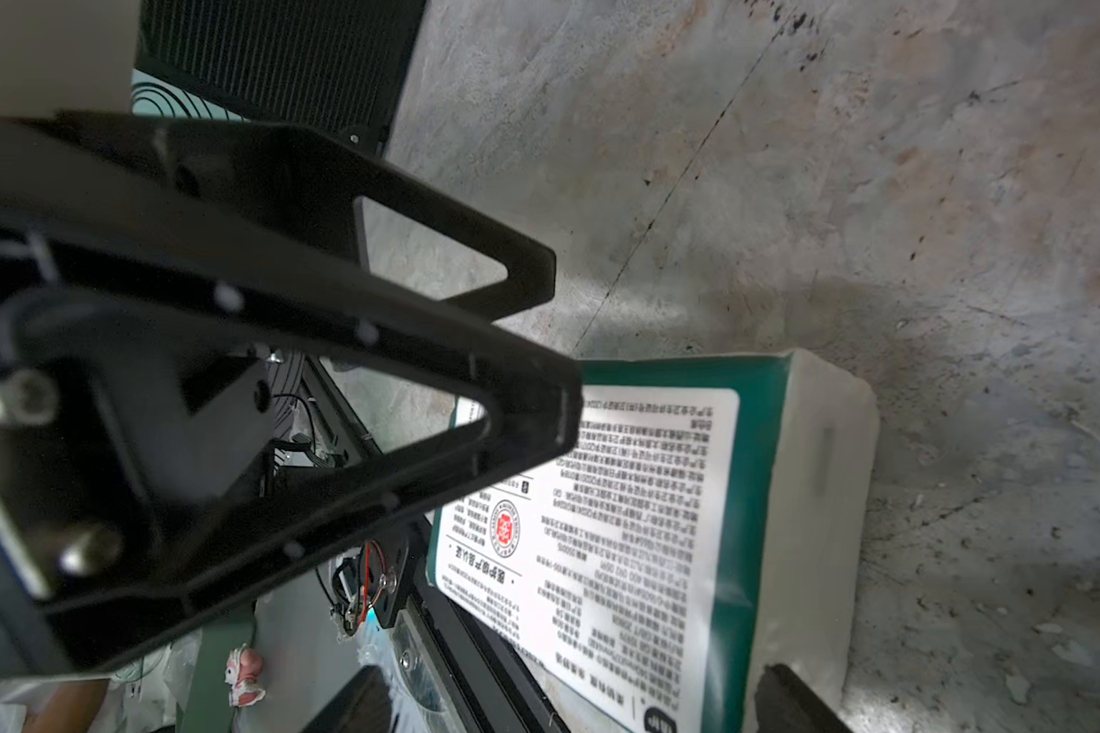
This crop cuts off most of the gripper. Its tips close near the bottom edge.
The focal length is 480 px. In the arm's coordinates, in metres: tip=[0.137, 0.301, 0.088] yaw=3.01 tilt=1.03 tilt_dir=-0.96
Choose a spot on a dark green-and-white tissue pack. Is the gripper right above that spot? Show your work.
Dark green-and-white tissue pack: at (681, 542)
Where the gripper would land: (663, 665)
Offset right in the picture: about 0.008 m
Offset up in the picture: about 0.026 m
Picture right, in the arm's axes = (cos(yaw), sin(yaw)) = (cos(3.01), sin(3.01)) = (-0.991, 0.131)
Picture up, in the arm's axes = (-sin(yaw), cos(yaw)) = (-0.131, -0.991)
Move = offset right * picture right + offset up * picture up = 0.008 * (-0.991, 0.131) + 0.026 * (-0.131, -0.991) = (-0.011, -0.025) m
Goal = tip + move = (0.137, 0.301) + (-0.011, -0.025) = (0.126, 0.276) m
Distance to move = sqrt((-0.011)^2 + (-0.025)^2) = 0.027 m
Lined up (within 0.02 m)? 0.027 >= 0.02, so no
